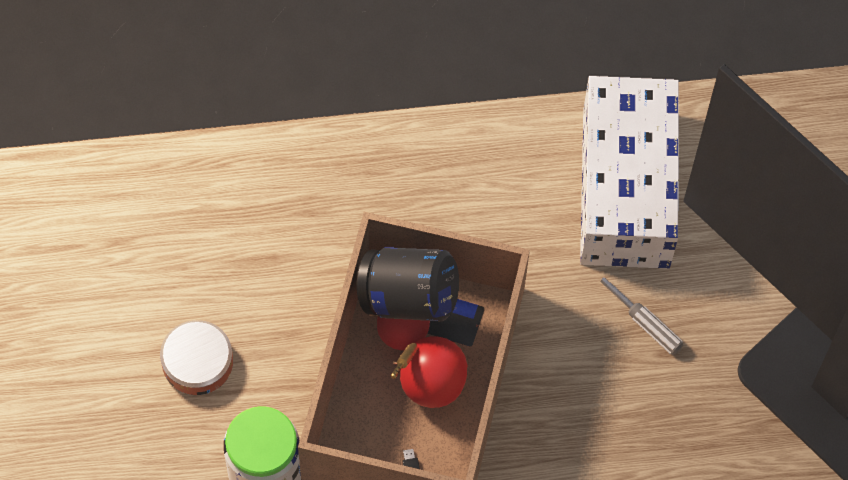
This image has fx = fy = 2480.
What would you say the width of the box is, in cm? About 11 centimeters across.
Could you tell me whether the can would fit into a gap 3.5 centimeters wide? (yes/no) No
I'd like the real length of the box, please. (Unit: cm) 23 centimeters or so.
